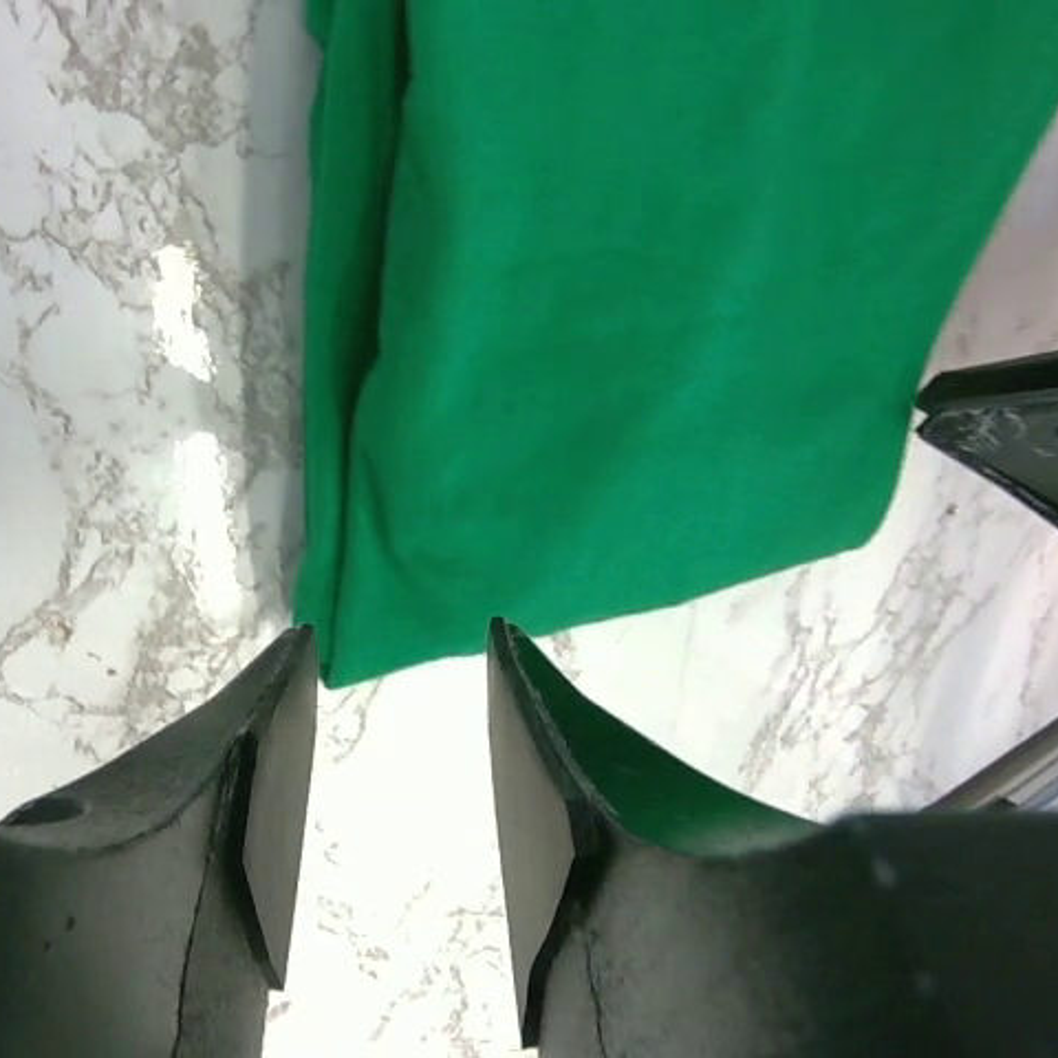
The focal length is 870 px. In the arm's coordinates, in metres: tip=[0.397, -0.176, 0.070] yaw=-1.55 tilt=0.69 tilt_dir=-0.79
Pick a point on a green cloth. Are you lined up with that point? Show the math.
Green cloth: at (642, 252)
Where the gripper would land, going straight down: (263, 519)
Error right in the image ≈ 0.085 m
Error up in the image ≈ 0.056 m
Image right, in the arm's axes = (cos(yaw), sin(yaw)) = (cos(-1.55), sin(-1.55)) = (0.021, -1.000)
Image up, in the arm's axes = (-sin(yaw), cos(yaw)) = (1.000, 0.021)
Move = error right × image right + error up × image up = 0.085 × (0.021, -1.000) + 0.056 × (1.000, 0.021) = (0.058, -0.084) m
Goal = tip + move = (0.397, -0.176) + (0.058, -0.084) = (0.455, -0.260) m
Length of the move = √(0.058² + (-0.084)²) = 0.102 m
Lined up (within 0.02 m)? 0.102 ≥ 0.02, so no
